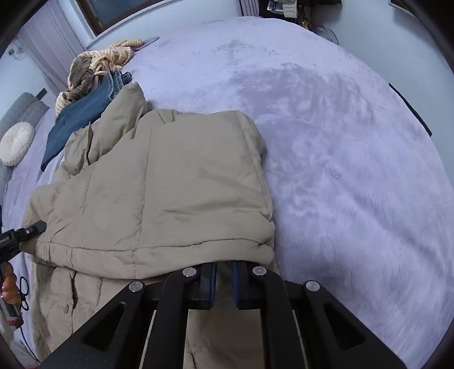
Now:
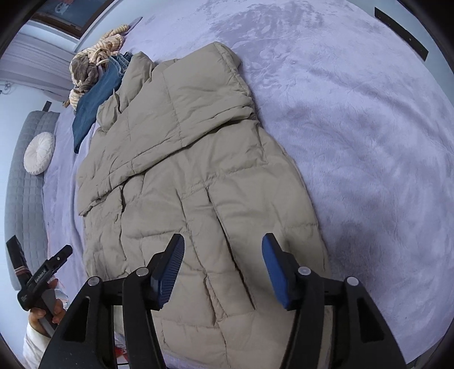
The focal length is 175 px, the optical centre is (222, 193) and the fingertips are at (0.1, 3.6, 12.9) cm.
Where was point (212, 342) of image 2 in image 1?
out of view
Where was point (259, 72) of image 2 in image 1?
[289, 180]
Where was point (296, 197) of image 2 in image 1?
out of view
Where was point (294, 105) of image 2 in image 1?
[332, 259]
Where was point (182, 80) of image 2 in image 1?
[176, 154]
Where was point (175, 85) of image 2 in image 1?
[161, 158]
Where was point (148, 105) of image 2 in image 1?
[115, 176]
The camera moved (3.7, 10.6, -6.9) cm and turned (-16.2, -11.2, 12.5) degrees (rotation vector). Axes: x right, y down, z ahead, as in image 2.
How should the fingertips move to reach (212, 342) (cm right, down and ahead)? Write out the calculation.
Match in image 1: out of view, so can't triangulate
Estimated depth ≈ 15.7 cm
Right of the camera ≈ -1.1 cm
Down from the camera ≈ 18.4 cm
From the fingertips = (right, down, depth) − fingertips = (-1.1, 18.4, 15.7) − (0.1, 3.6, 12.9) = (-1.2, 14.8, 2.8) cm
Between the fingers? no
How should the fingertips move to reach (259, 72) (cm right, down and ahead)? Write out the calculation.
Match in image 1: (289, 180)
Lens distortion: too large to triangulate
Estimated depth ≈ 21.4 cm
Right of the camera ≈ 5.7 cm
Down from the camera ≈ -18.3 cm
From the fingertips = (right, down, depth) − fingertips = (5.7, -18.3, 21.4) − (0.1, 3.6, 12.9) = (5.6, -21.9, 8.5) cm
Between the fingers? no
